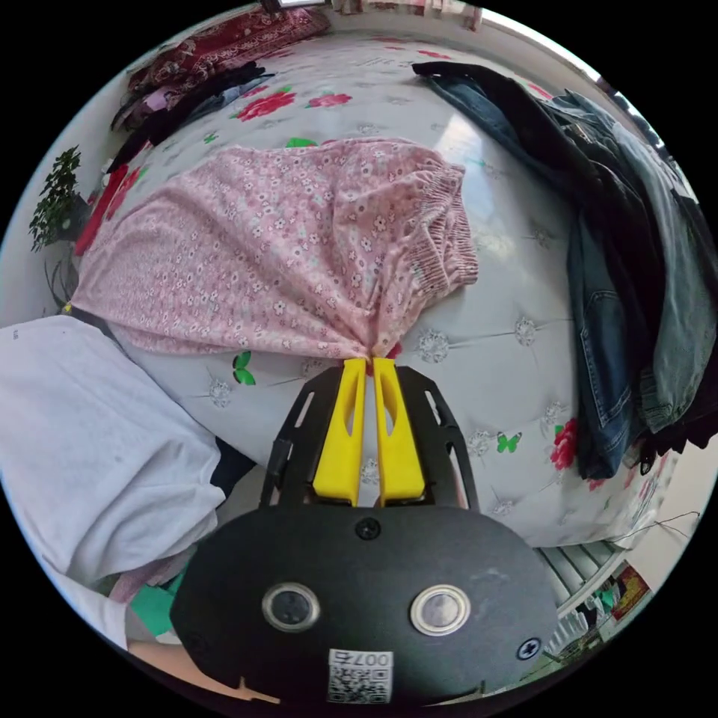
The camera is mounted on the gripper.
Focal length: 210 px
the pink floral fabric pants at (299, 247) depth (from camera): 16.6 cm
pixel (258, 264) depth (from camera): 17.0 cm
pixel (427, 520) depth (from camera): 4.4 cm
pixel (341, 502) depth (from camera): 5.8 cm
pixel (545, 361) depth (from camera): 18.1 cm
